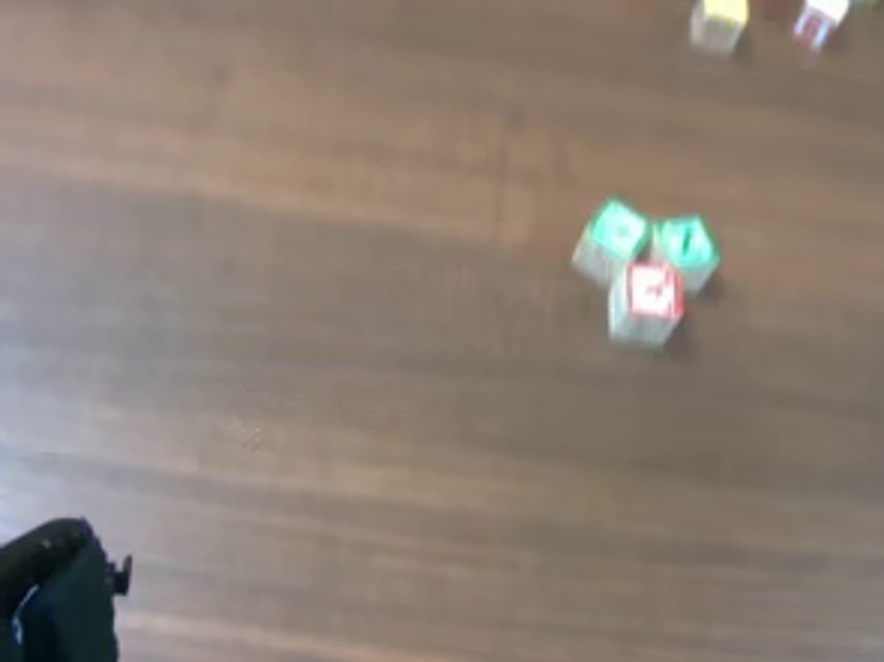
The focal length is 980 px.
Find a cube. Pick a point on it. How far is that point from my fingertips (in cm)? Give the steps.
Where the fingertips would meet: at (573, 572), depth ≈ 9.5 cm
Cube: at (645, 295), depth ≈ 50.5 cm
Ahead = object depth − fingertip depth = 50.5 − 9.5 = 41.0 cm
Right of the fingertips ≈ 3.3 cm
Down from the fingertips ≈ 0.1 cm
Distance = √(ahead² + right² + down²) = √(41.0² + 3.3² + 0.1²) = 41.1 cm
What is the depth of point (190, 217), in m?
0.50
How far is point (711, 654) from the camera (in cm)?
43.4
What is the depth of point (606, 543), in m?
0.45
